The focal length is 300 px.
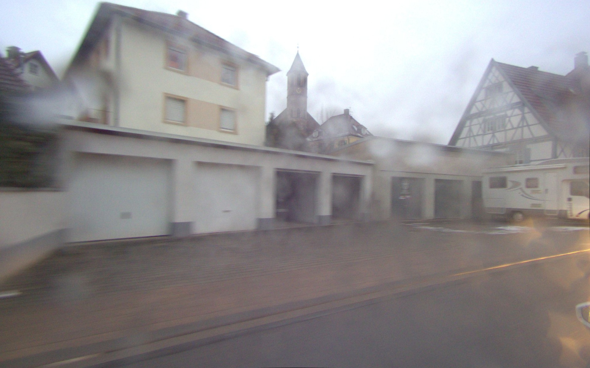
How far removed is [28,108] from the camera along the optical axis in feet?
17.5

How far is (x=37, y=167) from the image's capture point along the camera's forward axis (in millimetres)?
5345

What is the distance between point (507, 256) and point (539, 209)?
35.5 feet

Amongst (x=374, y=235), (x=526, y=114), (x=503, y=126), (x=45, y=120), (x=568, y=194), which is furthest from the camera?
(x=503, y=126)

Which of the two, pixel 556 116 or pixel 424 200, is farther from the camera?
pixel 556 116

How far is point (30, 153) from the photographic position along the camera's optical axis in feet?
16.8

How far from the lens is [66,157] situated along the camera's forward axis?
686 centimetres

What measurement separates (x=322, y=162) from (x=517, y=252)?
7.13 metres

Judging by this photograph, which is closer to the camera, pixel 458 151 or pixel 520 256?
pixel 520 256

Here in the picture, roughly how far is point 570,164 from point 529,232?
613cm

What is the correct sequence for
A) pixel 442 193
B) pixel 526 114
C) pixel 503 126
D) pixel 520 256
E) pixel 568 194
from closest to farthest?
pixel 520 256 < pixel 568 194 < pixel 442 193 < pixel 526 114 < pixel 503 126

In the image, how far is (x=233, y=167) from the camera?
991 centimetres

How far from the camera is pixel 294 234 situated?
9027 millimetres

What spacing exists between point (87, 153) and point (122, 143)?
0.78m

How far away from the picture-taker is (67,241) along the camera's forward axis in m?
7.01

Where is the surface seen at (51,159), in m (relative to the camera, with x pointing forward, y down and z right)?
(6.26, -0.53, -5.09)

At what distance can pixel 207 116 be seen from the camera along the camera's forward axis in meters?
18.2

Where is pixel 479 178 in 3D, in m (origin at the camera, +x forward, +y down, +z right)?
(17.39, -0.40, 10.48)

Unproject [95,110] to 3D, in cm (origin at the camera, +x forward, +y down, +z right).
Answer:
(1767, -427, -1180)

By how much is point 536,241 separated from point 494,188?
927cm

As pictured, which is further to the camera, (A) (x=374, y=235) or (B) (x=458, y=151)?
(B) (x=458, y=151)

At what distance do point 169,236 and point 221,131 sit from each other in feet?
37.6

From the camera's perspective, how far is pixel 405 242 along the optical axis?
26.0 feet
